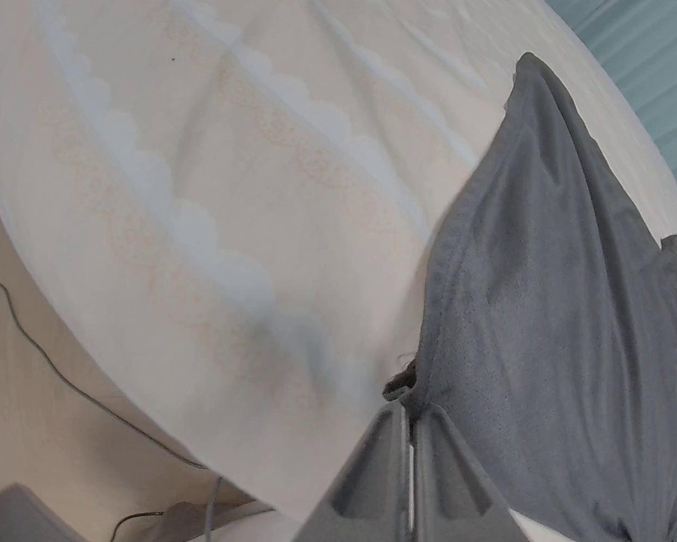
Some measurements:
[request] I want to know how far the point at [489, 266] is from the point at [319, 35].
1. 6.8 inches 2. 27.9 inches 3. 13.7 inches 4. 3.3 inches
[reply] 1. 6.8 inches
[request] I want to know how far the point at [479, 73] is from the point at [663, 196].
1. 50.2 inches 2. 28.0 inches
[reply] 2. 28.0 inches
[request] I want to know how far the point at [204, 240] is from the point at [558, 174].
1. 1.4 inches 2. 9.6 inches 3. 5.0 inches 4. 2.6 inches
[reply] 2. 9.6 inches
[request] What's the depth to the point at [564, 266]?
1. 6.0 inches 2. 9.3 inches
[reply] 1. 6.0 inches
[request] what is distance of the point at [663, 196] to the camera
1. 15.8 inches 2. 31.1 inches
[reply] 1. 15.8 inches
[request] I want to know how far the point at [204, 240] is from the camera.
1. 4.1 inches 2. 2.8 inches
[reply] 1. 4.1 inches
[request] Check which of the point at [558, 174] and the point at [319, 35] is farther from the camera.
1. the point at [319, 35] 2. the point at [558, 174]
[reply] 2. the point at [558, 174]
